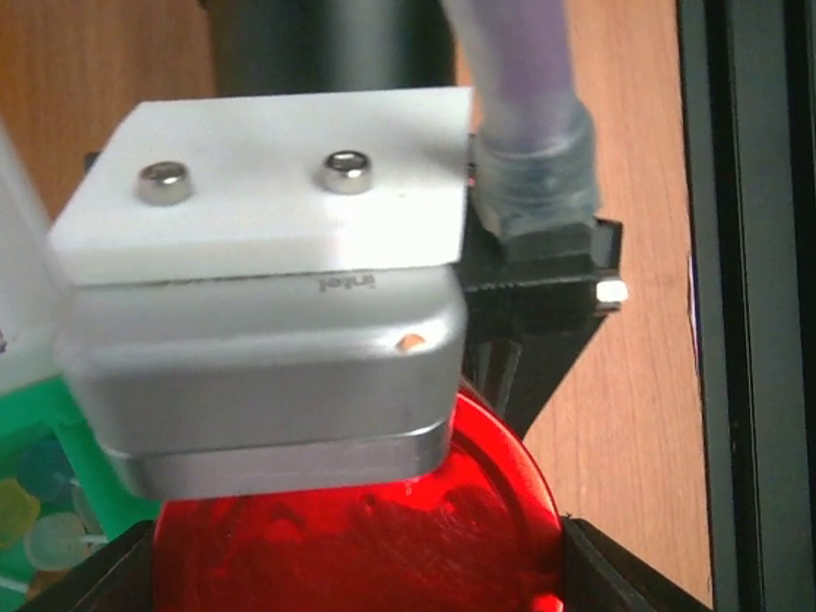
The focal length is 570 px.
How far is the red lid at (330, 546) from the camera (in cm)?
8.6
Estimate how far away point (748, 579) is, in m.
0.214
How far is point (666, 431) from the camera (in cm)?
21.3
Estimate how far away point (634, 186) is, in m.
0.212
